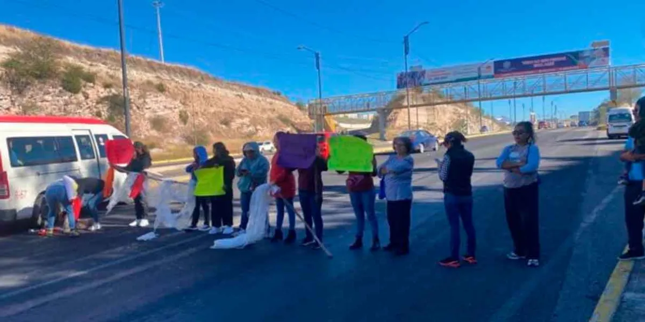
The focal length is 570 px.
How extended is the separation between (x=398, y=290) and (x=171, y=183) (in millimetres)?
5567

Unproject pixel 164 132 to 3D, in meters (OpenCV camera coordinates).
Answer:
(-14.79, -2.69, 53.16)

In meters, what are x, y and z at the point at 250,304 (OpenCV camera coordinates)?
(-0.72, 1.42, 5.64)

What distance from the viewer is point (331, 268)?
274 inches

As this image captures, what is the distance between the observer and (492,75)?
241 ft

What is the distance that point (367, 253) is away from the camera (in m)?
7.74

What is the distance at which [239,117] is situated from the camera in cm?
6488

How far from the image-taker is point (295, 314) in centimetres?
527

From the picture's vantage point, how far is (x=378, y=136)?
255 feet

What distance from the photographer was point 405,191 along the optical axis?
7504 millimetres

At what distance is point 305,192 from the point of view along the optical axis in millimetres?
8383

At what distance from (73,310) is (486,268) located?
4.51 meters

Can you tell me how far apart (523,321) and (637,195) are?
2545 mm

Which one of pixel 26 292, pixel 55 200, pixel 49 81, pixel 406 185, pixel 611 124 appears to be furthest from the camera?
pixel 49 81

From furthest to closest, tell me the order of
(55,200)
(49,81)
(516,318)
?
(49,81) > (55,200) > (516,318)

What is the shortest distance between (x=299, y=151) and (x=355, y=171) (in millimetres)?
876

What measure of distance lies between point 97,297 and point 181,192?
14.4 feet

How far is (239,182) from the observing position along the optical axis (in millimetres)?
9367

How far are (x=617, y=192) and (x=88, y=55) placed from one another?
5674 centimetres

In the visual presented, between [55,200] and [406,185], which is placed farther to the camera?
[55,200]

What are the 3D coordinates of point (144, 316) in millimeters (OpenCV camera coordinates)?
(-1676, 1468, 5367)

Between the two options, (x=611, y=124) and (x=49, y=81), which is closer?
(x=611, y=124)
